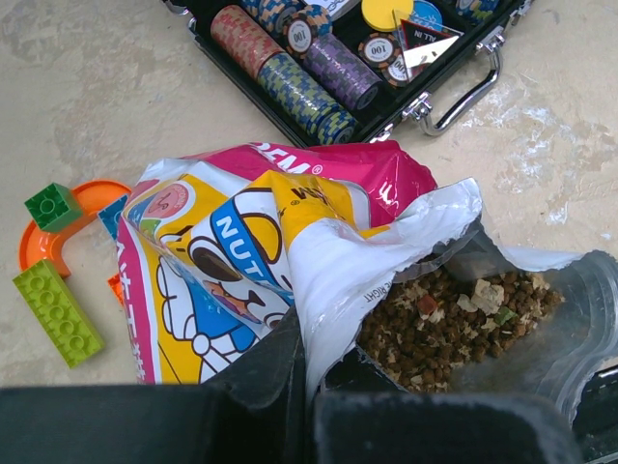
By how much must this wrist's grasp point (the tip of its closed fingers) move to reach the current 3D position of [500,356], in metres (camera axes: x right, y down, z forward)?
(0.114, 0.050, 0.094)

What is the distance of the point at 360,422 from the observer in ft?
0.11

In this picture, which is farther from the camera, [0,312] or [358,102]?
[0,312]

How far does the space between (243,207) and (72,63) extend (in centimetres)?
41.7

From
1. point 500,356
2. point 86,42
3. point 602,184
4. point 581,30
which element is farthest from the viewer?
point 86,42

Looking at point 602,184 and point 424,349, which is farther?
point 602,184

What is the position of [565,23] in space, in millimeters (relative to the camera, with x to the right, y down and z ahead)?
(260, -211, 401)

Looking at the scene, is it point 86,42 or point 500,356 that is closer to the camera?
point 500,356

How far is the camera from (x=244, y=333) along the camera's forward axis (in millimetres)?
153

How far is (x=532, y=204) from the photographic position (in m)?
0.37

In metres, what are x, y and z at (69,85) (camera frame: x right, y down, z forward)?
(-0.246, -0.151, 0.444)

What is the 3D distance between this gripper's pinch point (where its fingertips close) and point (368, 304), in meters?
0.06

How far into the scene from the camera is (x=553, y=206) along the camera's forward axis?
37.1cm

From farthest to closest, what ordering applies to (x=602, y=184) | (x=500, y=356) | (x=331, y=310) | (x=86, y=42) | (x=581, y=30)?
1. (x=86, y=42)
2. (x=581, y=30)
3. (x=602, y=184)
4. (x=500, y=356)
5. (x=331, y=310)

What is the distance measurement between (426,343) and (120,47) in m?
0.42

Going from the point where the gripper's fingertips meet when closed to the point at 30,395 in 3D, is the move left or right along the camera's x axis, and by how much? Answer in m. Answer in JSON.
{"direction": "left", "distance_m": 0.025}

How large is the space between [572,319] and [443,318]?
73 mm

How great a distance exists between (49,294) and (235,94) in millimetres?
252

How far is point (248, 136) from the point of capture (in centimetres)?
41.3

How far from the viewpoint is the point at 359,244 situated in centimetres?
10.7

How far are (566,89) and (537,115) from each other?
4.1 centimetres

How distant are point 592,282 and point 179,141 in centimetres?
36.8

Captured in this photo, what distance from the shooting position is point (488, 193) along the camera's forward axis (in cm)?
38.0

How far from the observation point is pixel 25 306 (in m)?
0.41

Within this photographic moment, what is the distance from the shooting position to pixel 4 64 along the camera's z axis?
456 mm

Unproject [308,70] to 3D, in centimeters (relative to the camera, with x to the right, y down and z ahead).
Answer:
(0.0, -15.1, 38.9)

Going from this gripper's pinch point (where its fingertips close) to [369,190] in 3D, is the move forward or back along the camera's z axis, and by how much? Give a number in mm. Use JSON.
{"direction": "forward", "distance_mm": 24}
